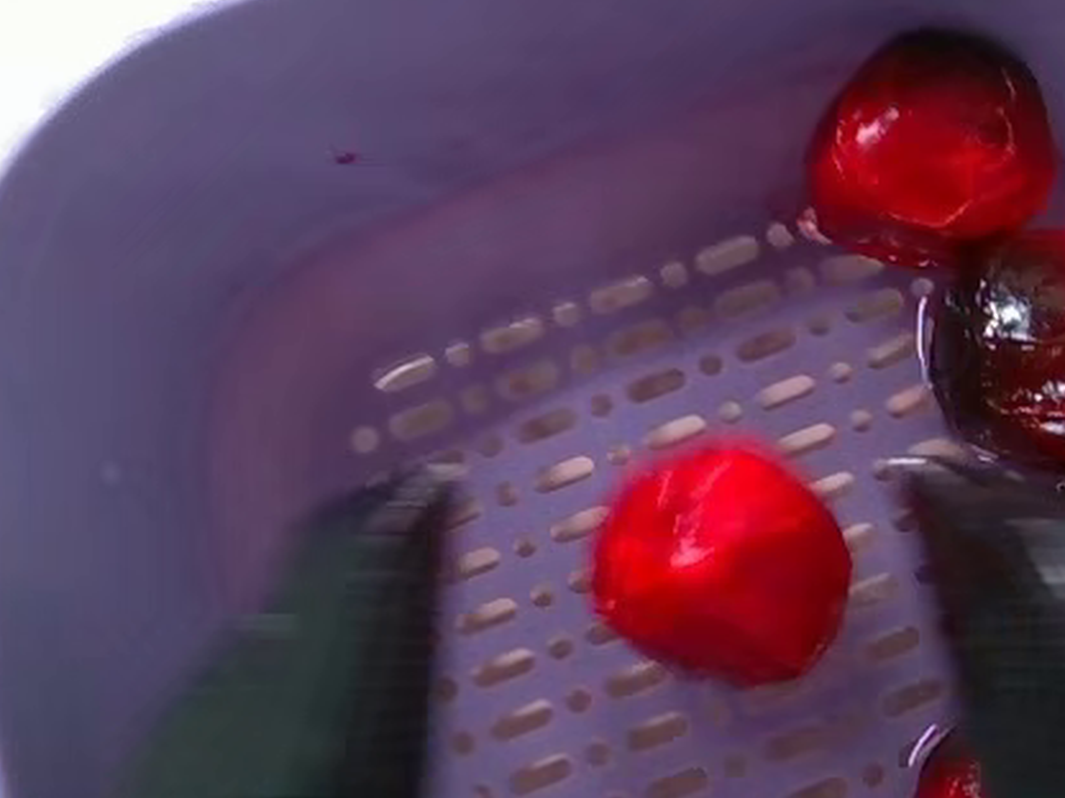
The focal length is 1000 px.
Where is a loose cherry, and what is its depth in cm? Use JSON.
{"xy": [723, 558], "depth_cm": 11.2}
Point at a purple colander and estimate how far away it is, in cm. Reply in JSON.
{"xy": [154, 308], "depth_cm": 12.5}
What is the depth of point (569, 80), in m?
0.126
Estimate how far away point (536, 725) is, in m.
0.144
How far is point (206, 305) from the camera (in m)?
0.137
